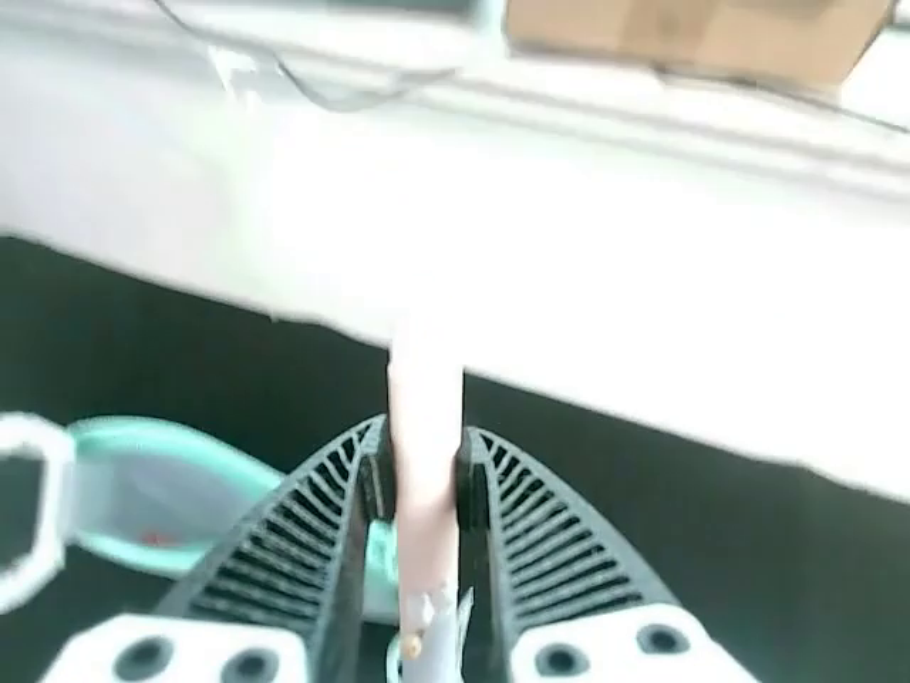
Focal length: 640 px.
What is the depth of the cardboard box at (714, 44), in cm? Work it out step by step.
True span ≈ 15.0 cm
Edges: (518, 44), (869, 44)
Span in pixels = 869 - 518 = 351 px
Depth = focal length × true span / span in pixels = 640 × 15.0 / 351 = 27.4 cm
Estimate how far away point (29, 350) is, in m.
0.56
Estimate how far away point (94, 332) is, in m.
0.58
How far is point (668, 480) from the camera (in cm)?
47.2
